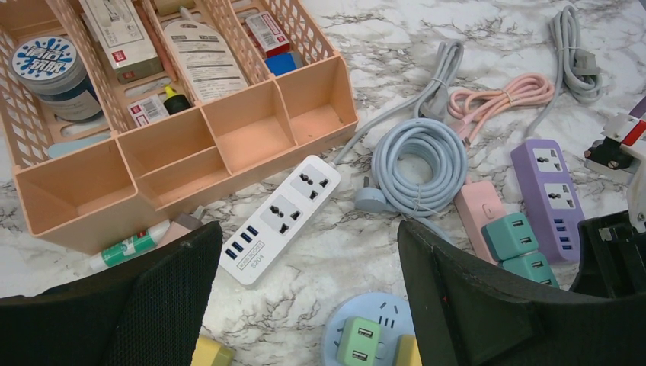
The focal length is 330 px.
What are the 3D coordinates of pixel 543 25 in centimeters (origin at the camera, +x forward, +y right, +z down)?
(56.5, 37.7, -28.0)

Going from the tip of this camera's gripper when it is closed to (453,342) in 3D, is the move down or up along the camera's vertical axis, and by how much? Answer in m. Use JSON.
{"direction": "down", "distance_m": 0.024}

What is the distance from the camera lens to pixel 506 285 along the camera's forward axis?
7.6cm

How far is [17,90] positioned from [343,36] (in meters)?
0.41

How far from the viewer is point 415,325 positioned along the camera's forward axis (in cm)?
12.4

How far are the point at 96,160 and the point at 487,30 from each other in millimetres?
589

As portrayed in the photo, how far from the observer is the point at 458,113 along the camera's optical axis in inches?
18.01

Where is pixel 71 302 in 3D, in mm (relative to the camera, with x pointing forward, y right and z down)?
(61, -47, 21)

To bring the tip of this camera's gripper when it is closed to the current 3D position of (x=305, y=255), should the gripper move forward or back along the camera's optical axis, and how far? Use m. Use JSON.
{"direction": "forward", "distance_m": 0.217}

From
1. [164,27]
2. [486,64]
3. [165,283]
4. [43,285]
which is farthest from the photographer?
[486,64]

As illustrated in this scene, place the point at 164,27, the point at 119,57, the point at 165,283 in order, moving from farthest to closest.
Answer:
the point at 164,27 → the point at 119,57 → the point at 165,283

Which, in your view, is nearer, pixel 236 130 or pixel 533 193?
pixel 236 130

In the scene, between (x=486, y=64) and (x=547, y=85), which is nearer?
(x=547, y=85)

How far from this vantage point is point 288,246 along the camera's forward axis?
0.35 metres

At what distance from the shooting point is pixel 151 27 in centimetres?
43.4

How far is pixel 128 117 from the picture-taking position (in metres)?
0.40

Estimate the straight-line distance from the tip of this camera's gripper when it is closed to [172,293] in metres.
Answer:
0.07

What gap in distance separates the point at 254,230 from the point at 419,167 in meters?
0.22

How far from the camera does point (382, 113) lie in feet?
1.49

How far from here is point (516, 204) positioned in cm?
42.4

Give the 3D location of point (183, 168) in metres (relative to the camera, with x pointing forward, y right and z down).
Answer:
(0.338, -0.146, -0.020)

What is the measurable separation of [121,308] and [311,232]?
0.31 m

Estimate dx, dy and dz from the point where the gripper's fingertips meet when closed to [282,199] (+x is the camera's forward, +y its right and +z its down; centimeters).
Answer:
(20.6, -4.0, -0.5)

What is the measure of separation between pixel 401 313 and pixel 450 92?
1.058 ft

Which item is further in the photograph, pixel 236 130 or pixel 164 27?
pixel 164 27

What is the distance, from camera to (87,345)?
63mm

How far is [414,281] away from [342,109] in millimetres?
324
